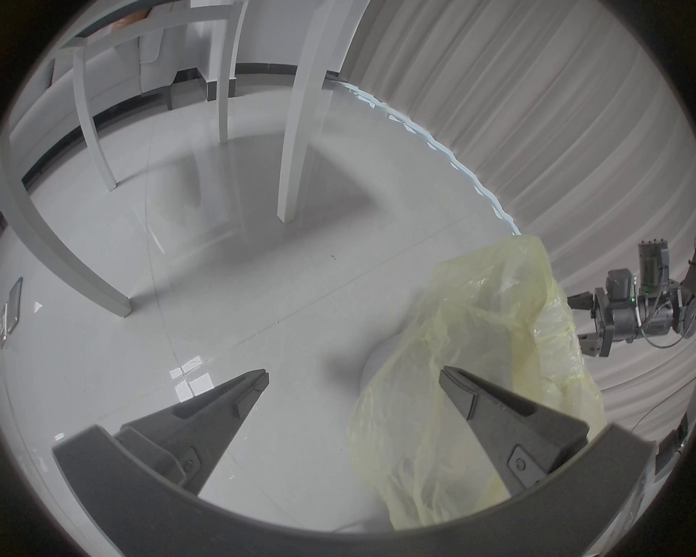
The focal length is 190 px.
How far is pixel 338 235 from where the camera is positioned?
1.265ft

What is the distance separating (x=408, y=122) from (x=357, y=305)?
1465mm

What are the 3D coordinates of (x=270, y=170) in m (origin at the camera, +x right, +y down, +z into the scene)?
(-0.194, -0.274, 0.409)

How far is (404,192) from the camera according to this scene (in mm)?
561

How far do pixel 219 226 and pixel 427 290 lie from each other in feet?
1.466

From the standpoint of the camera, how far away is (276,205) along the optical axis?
36.6cm

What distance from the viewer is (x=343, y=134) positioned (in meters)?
0.637

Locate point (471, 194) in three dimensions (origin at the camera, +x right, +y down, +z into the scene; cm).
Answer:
(65.2, -45.1, 83.3)

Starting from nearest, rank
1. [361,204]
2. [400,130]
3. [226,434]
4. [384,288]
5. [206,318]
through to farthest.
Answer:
[226,434]
[206,318]
[384,288]
[361,204]
[400,130]

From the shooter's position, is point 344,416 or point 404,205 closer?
point 344,416

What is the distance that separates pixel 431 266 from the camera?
0.446m

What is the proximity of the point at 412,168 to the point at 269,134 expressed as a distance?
565 mm

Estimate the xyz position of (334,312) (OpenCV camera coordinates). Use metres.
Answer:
(-0.023, 0.053, 0.310)

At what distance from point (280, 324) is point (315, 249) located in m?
0.154

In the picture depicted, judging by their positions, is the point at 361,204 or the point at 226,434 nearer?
the point at 226,434

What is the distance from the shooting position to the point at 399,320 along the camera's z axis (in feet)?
1.132

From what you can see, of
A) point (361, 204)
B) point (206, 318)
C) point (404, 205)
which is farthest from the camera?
point (404, 205)

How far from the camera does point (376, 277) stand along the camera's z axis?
370 mm

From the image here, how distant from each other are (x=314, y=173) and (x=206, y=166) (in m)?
0.283

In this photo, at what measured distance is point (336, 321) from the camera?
30.4 centimetres

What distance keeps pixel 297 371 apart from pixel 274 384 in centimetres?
3.7

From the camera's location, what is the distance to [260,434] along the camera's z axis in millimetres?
192

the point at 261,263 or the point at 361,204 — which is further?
the point at 361,204
